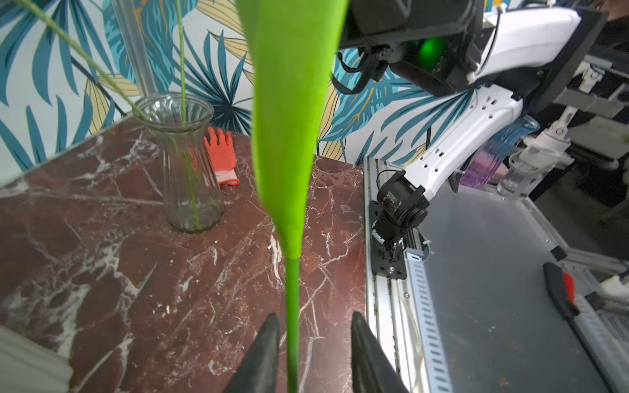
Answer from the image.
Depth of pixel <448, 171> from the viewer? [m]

0.387 m.

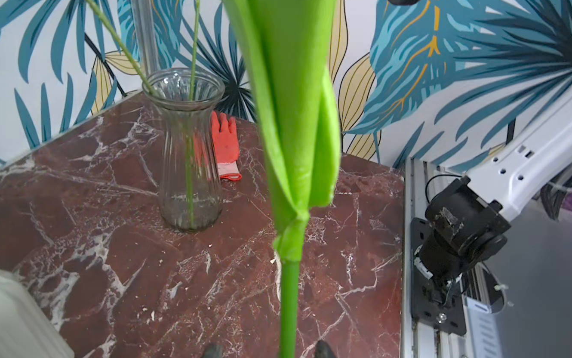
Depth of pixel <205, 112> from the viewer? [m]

0.354 m.

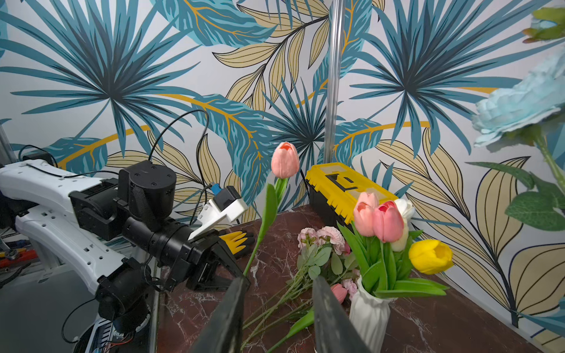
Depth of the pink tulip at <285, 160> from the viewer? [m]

0.218 m.

